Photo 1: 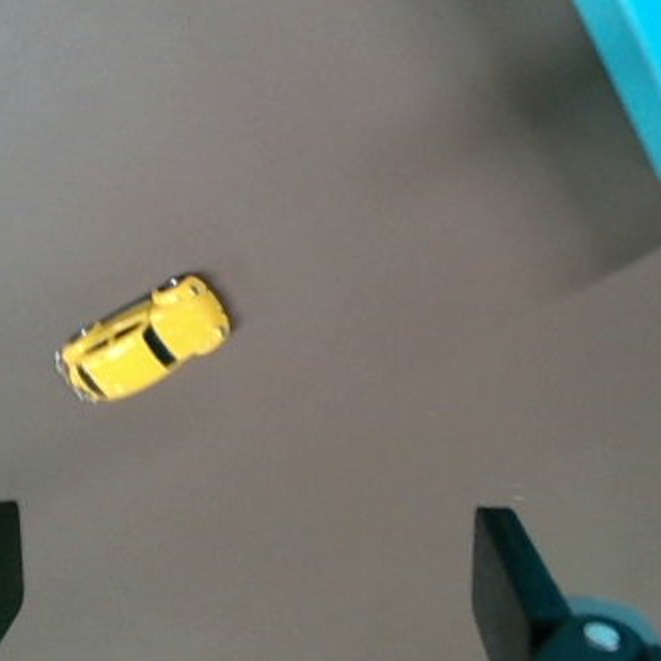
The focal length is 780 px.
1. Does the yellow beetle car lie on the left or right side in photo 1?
left
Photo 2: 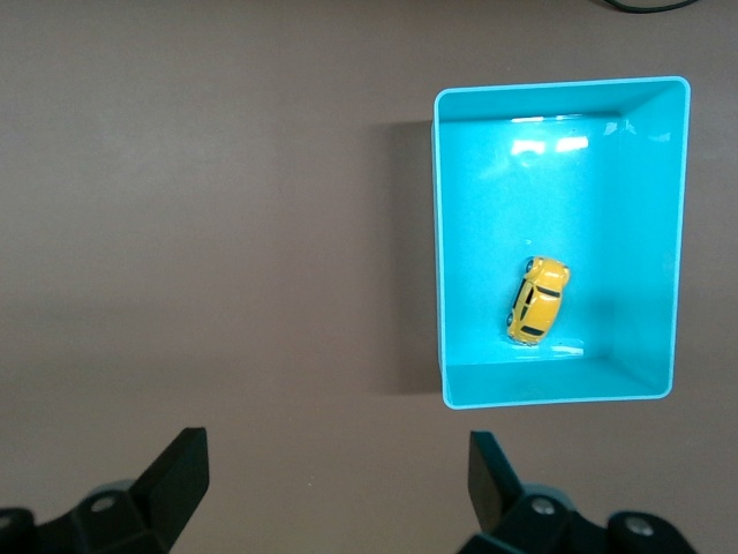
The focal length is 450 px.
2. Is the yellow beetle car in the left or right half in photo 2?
right
